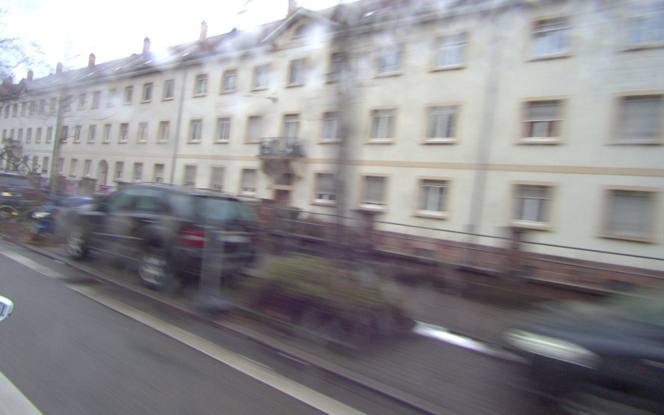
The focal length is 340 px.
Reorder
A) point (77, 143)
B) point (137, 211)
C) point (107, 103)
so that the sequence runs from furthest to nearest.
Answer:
point (77, 143) > point (107, 103) > point (137, 211)

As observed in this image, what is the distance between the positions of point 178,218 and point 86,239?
292 centimetres

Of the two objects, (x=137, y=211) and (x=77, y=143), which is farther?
(x=77, y=143)

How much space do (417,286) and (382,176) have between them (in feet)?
26.5

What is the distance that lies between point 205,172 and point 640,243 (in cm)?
2140

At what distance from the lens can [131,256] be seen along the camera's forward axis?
6237 millimetres

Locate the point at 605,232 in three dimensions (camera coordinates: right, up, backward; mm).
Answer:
(9061, -514, -11360)

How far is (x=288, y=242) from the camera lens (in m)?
10.5

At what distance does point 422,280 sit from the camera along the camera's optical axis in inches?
321

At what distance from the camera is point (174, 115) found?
78.6 ft

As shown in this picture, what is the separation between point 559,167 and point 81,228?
46.9ft

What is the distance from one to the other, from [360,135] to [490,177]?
380 inches

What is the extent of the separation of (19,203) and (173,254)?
9.28m

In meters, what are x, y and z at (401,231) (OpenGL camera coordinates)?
(2.96, -0.63, -14.88)

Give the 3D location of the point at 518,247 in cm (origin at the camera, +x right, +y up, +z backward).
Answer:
(393, -62, -723)

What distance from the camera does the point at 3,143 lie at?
42378 millimetres

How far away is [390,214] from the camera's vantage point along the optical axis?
15.2 metres

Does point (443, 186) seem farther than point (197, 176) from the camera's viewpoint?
No

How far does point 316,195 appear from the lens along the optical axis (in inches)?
689

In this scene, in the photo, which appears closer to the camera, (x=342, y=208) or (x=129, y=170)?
(x=342, y=208)

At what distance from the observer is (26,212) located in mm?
11015

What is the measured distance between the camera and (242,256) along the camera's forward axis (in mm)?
6196

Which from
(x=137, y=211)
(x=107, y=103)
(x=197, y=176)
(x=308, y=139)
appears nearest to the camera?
(x=137, y=211)
